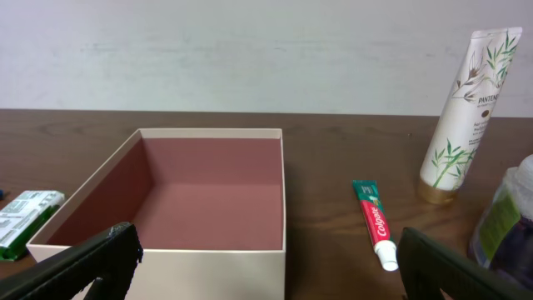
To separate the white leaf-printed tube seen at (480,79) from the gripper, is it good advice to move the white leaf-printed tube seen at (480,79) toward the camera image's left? No.
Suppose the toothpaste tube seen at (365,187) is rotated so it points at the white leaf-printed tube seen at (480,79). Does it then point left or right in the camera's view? Right.
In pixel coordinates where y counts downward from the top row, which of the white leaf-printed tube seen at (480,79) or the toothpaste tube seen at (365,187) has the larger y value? The toothpaste tube.
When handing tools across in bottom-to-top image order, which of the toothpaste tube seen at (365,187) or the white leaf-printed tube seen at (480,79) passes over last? The white leaf-printed tube.
